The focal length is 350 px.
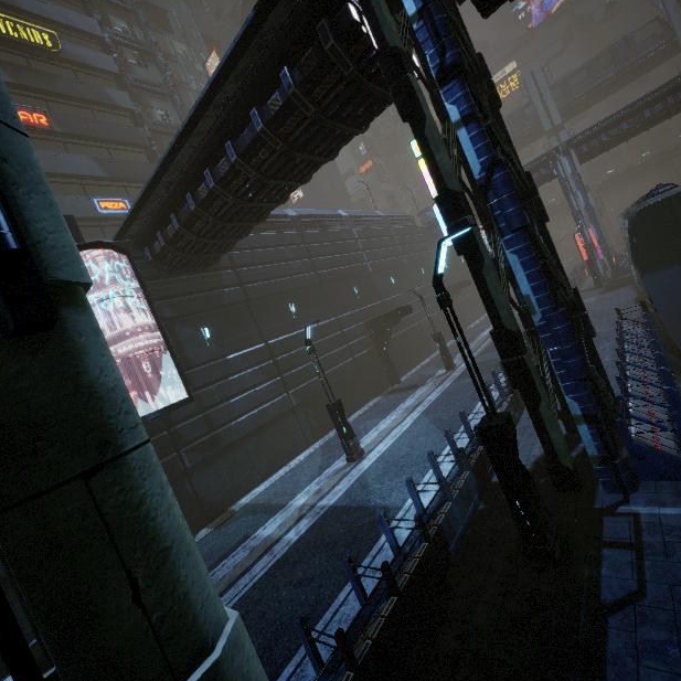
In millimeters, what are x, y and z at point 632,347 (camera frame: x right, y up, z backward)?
(9813, -224, -11689)

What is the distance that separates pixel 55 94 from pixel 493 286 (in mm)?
32057

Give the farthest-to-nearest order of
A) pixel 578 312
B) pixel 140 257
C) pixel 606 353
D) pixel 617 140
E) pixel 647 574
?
pixel 617 140 > pixel 140 257 > pixel 606 353 > pixel 578 312 > pixel 647 574

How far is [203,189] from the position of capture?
11.5 meters

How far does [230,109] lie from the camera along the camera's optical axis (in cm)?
958

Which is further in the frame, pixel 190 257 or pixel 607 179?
pixel 607 179

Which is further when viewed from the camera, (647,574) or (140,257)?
(140,257)

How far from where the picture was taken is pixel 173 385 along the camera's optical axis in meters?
14.4

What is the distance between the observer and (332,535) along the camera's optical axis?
30.9ft

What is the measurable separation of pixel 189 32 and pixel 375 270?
35.7 metres

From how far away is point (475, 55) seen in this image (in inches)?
317

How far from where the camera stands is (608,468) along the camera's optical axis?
660 cm

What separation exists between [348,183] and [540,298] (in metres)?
71.0

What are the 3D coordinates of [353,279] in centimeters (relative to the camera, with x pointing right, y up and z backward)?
(100, 444, -2581)

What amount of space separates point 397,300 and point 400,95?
22.3 metres

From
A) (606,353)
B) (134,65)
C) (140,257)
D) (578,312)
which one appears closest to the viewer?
(578,312)

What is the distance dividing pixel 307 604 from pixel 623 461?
680cm

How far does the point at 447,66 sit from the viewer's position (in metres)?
6.39

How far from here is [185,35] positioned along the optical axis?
38240 mm

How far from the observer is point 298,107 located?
29.3 ft

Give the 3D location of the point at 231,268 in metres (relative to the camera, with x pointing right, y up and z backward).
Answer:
(-5.64, 3.71, -18.36)

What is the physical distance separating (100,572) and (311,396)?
18.3 m

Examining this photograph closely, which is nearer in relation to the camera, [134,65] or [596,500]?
[596,500]
